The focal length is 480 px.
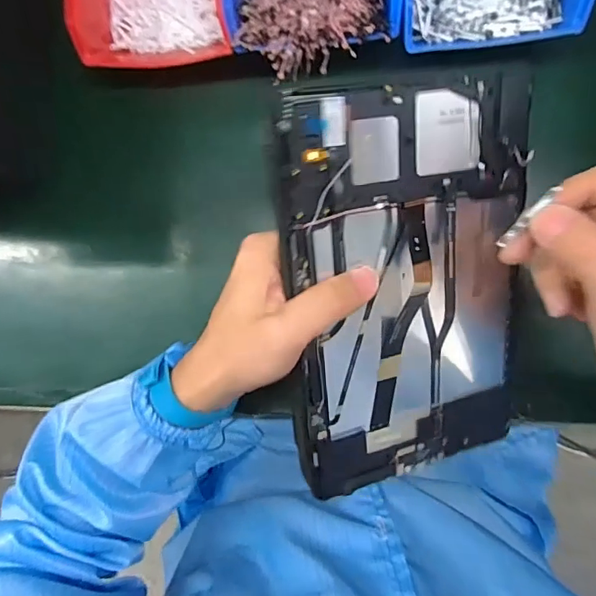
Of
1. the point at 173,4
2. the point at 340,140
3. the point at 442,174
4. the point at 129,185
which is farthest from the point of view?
the point at 129,185

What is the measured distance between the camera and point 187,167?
0.486 meters

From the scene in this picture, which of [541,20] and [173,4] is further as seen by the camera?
[173,4]

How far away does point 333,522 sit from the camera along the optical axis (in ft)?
1.195

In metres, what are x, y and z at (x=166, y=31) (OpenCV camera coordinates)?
(-0.106, -0.215, 0.390)

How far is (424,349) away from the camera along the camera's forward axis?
0.302m

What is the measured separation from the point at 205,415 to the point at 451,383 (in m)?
0.160

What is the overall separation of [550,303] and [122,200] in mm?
391

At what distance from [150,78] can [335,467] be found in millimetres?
361

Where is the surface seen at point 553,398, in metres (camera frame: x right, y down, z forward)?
(0.189, 0.074, 0.358)

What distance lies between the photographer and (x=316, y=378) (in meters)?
0.277

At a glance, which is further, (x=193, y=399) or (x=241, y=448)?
(x=241, y=448)

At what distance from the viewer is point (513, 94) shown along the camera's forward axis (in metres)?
0.262

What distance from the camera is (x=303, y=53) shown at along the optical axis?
1.150 ft

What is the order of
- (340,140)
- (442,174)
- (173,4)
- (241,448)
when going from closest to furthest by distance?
(340,140)
(442,174)
(173,4)
(241,448)

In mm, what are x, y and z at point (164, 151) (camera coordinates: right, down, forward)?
(-130, -143, 471)

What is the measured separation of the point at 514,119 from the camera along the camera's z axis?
0.883 ft

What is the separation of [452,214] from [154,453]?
0.742 ft

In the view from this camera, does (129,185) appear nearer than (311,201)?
No

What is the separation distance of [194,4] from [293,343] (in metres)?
0.308

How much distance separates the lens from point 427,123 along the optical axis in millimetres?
251

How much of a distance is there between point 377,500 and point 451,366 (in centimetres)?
14.3

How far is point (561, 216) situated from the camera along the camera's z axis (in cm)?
21.9
